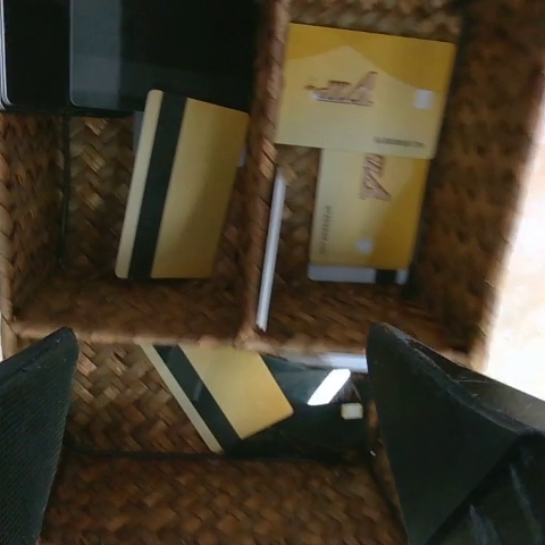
Q1. Still short of the gold credit card at pixel <191, 131> after the jaws advance 0.06 m straight ahead? (yes/no)
A1. yes

Q2. The gripper needs to line up with the gold credit card at pixel <191, 131>; what side-to-side move does that take?
A2. left: 0.015 m

